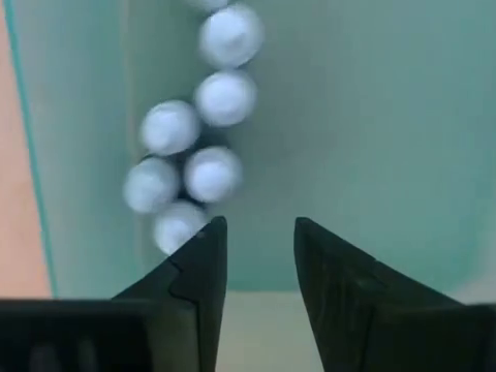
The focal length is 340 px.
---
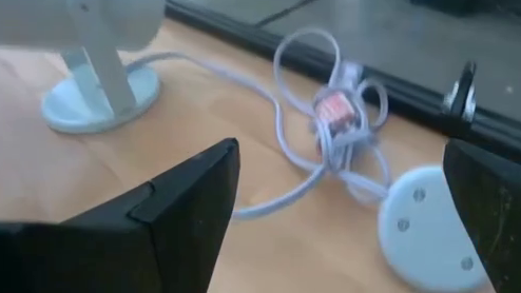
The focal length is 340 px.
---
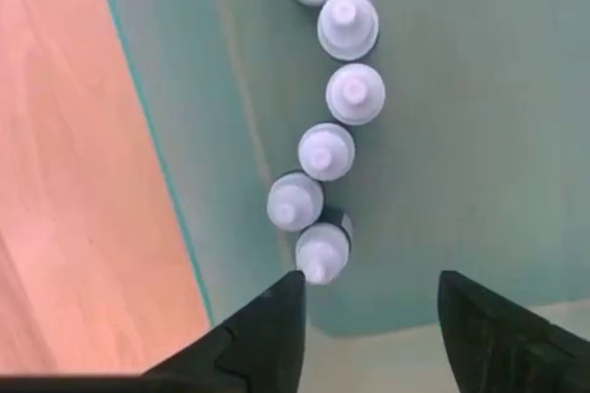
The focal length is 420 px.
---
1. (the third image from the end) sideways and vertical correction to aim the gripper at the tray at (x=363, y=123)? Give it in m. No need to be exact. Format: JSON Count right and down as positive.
{"right_m": 0.05, "down_m": -0.03}
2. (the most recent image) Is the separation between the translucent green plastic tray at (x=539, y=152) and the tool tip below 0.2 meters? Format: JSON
{"answer": true}
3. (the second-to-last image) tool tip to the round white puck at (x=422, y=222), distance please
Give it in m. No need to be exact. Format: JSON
{"answer_m": 0.12}
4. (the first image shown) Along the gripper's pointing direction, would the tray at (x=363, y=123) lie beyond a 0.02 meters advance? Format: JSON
{"answer": true}
